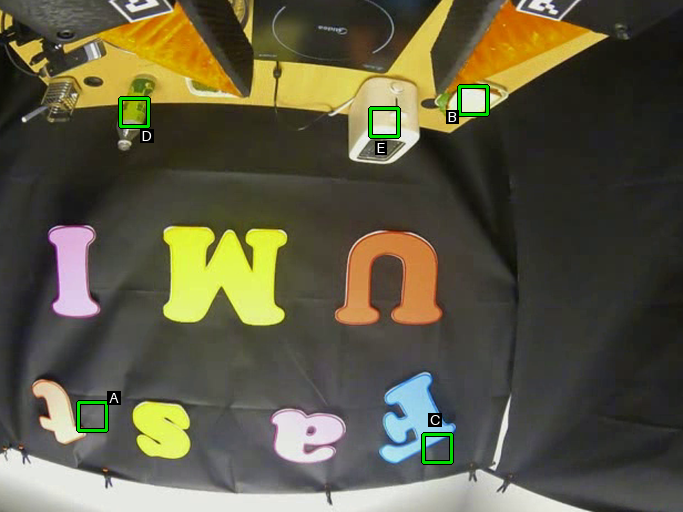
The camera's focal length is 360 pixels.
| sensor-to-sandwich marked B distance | 0.659m |
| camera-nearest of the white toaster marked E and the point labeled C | the white toaster marked E |
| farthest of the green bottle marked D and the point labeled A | the point labeled A |
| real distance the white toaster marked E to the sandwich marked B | 0.216m |
